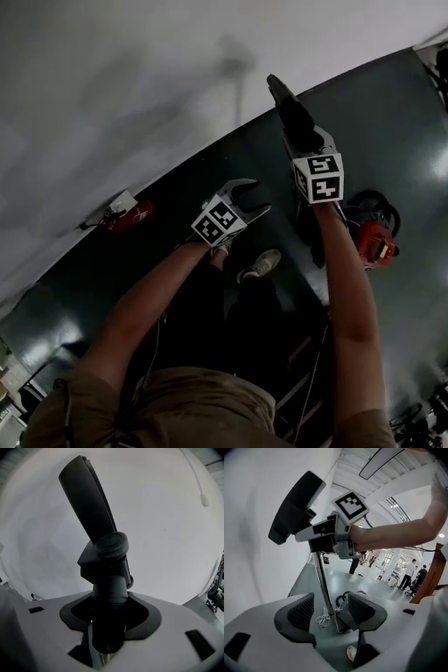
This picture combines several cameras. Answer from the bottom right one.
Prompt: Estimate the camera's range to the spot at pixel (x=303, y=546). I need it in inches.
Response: 44 inches

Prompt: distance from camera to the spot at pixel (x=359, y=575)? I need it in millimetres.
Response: 2546 millimetres

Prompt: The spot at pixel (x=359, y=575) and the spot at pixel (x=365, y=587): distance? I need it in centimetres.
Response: 73 centimetres

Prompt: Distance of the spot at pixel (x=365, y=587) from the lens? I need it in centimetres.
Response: 184 centimetres

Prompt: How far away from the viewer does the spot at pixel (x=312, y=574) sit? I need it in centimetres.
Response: 156 centimetres

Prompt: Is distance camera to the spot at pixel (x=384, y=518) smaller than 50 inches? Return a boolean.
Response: false

